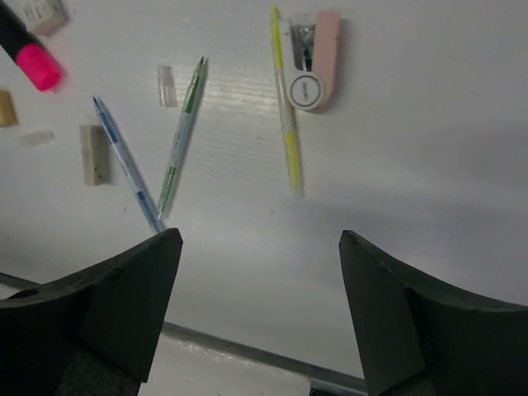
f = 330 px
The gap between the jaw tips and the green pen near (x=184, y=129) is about 16.0 cm.
